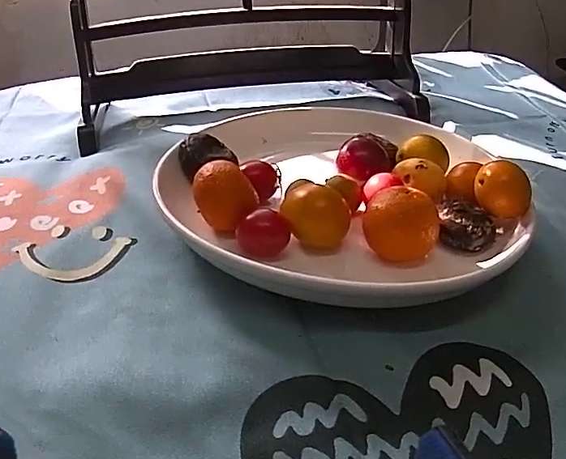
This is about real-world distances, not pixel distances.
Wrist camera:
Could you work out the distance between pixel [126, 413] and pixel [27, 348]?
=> 7.1 centimetres
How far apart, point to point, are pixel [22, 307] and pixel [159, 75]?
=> 31.9 centimetres
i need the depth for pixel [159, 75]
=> 49.4 centimetres
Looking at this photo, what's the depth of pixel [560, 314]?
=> 26.2 centimetres
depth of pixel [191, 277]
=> 28.4 centimetres
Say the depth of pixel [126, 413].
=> 20.1 centimetres
